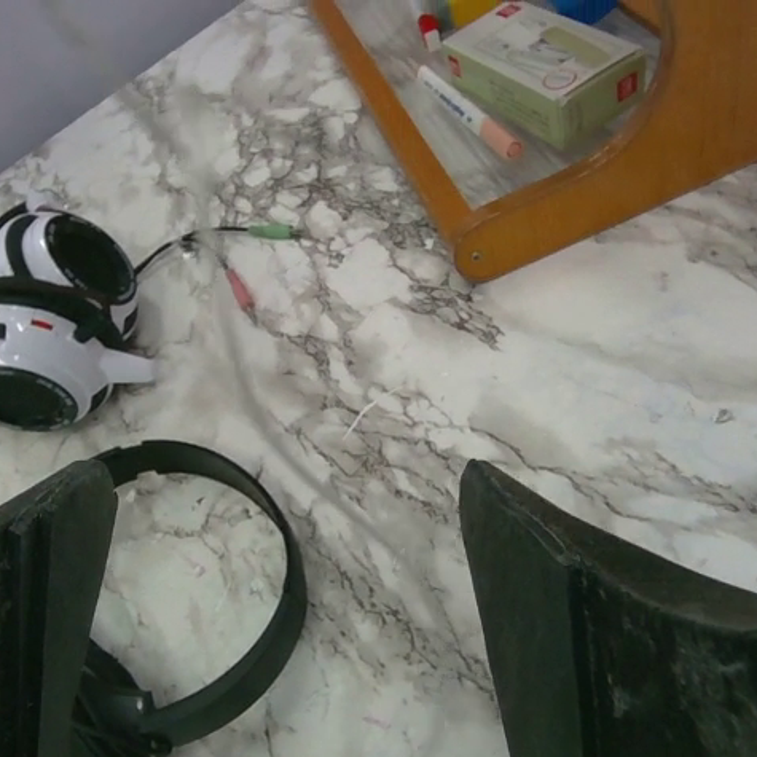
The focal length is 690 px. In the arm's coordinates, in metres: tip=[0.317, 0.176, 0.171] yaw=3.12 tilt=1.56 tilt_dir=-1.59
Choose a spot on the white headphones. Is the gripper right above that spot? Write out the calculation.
White headphones: pixel (24, 359)
Spot straight below the gripper: (440, 681)
Offset right in the image ≈ -0.185 m
Offset up in the image ≈ 0.162 m
Image right, in the arm's axes = (cos(yaw), sin(yaw)) = (cos(3.12), sin(3.12)) = (-1.000, 0.022)
Image up, in the arm's axes = (-sin(yaw), cos(yaw)) = (-0.022, -1.000)
Move = offset right × image right + offset up × image up = -0.185 × (-1.000, 0.022) + 0.162 × (-0.022, -1.000) = (0.181, -0.166) m
New position = tip + move = (0.317, 0.176) + (0.181, -0.166) = (0.498, 0.010) m
Distance to move = √(0.181² + (-0.166)²) = 0.246 m
Lined up (within 0.02 m)? 0.246 ≥ 0.02, so no
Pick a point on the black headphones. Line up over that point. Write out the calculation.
Black headphones: pixel (128, 732)
Spot straight below the gripper: (440, 681)
Offset right in the image ≈ -0.112 m
Offset up in the image ≈ -0.016 m
Image right, in the arm's axes = (cos(yaw), sin(yaw)) = (cos(3.12), sin(3.12)) = (-1.000, 0.022)
Image up, in the arm's axes = (-sin(yaw), cos(yaw)) = (-0.022, -1.000)
Move = offset right × image right + offset up × image up = -0.112 × (-1.000, 0.022) + (-0.016) × (-0.022, -1.000) = (0.112, 0.014) m
New position = tip + move = (0.317, 0.176) + (0.112, 0.014) = (0.429, 0.190) m
Distance to move = √(0.112² + 0.014²) = 0.113 m
Already lined up (within 0.02 m)? 0.113 ≥ 0.02, so no
